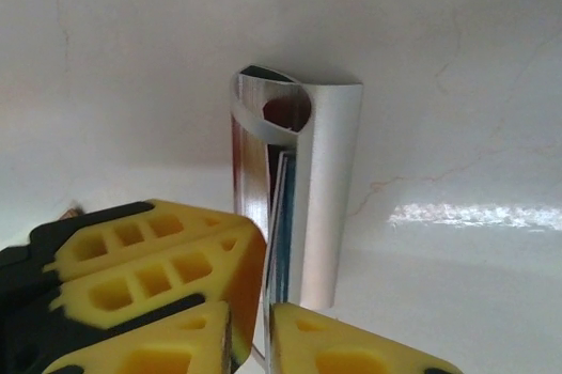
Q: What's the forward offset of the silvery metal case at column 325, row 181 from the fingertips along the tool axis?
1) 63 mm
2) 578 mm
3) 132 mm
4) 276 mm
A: 1
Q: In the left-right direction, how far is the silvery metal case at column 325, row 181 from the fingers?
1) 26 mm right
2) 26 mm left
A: 1
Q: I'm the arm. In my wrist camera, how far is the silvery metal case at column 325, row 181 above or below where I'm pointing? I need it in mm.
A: 2 mm up
